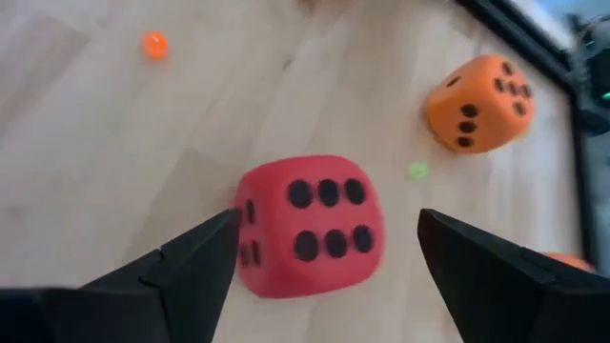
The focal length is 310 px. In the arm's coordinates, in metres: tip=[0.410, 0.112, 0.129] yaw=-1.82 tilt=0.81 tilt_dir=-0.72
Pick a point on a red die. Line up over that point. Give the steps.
Red die: at (312, 218)
Where the gripper would land: (273, 241)
Gap right in the picture ≈ 0.021 m
Gap up in the picture ≈ 0.012 m
Picture right, in the arm's axes = (cos(yaw), sin(yaw)) = (cos(-1.82), sin(-1.82)) = (-0.247, -0.969)
Picture up, in the arm's axes = (-sin(yaw), cos(yaw)) = (0.969, -0.247)
Move = gap right * picture right + gap up * picture up = 0.021 * (-0.247, -0.969) + 0.012 * (0.969, -0.247) = (0.006, -0.023) m
Goal = tip + move = (0.410, 0.112) + (0.006, -0.023) = (0.416, 0.089) m
Length of the move = sqrt(0.006^2 + (-0.023)^2) = 0.024 m
Lined up before the move (within 0.02 m)? 0.024 >= 0.02, so no
